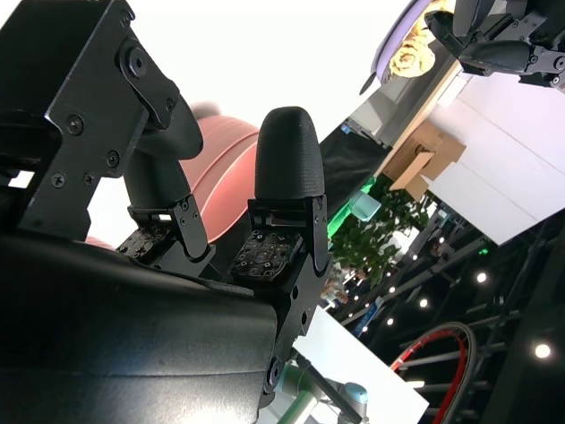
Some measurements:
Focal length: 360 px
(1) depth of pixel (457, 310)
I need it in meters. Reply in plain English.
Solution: Relative to the camera, pixel (457, 310) sits at a depth of 4.85m.
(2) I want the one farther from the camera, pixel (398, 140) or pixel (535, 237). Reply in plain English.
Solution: Comparing pixel (398, 140) with pixel (535, 237), the object at greater depth is pixel (535, 237).
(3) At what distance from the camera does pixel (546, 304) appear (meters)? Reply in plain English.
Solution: The distance between the camera and pixel (546, 304) comes out to 3.51m.
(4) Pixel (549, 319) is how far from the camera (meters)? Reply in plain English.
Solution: Relative to the camera, pixel (549, 319) sits at a depth of 3.38m.
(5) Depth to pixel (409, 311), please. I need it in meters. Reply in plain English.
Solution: From the lens, pixel (409, 311) is about 5.37m away.
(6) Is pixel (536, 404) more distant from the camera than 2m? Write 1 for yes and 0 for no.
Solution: 1
